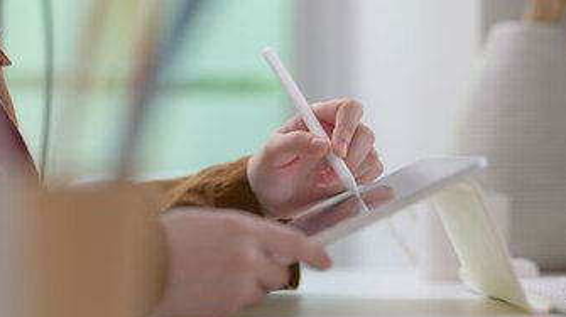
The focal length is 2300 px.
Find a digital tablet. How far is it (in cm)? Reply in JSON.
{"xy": [384, 198], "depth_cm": 192.9}
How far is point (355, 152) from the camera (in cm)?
220.0
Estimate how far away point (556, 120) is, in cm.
265.5
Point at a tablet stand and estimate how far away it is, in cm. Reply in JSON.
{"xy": [480, 245], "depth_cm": 191.1}
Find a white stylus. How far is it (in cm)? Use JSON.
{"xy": [311, 120], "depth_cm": 216.7}
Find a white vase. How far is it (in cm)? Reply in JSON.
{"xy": [541, 140], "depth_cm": 263.7}
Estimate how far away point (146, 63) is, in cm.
120.4
